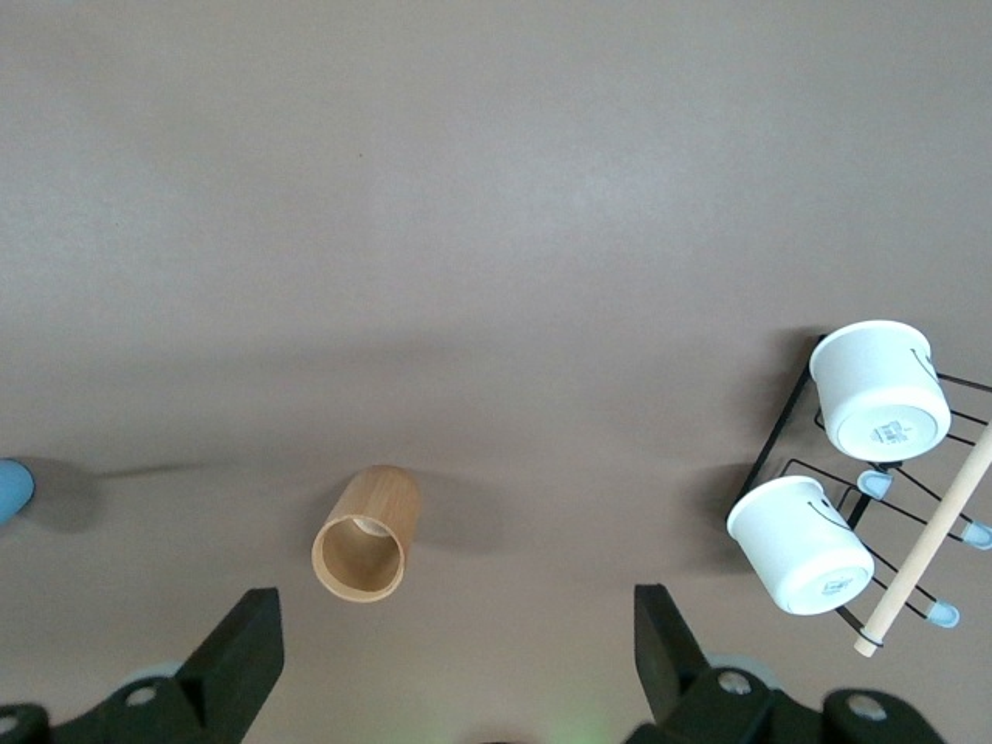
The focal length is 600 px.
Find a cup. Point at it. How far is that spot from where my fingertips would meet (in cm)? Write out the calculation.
Where the fingertips would meet: pixel (460, 592), depth: about 16.4 cm
Cup: pixel (14, 487), depth: about 58.6 cm
Forward = object depth - fingertip depth = 58.6 - 16.4 = 42.2 cm
Right of the fingertips: about -46.8 cm
Down from the fingertips: about 5.2 cm
Straight-line distance = sqrt(forward^2 + right^2 + down^2) = sqrt(42.2^2 + (-46.8)^2 + 5.2^2) = 63.2 cm
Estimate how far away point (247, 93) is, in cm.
54.7
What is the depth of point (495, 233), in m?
0.58
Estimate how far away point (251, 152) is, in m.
0.56
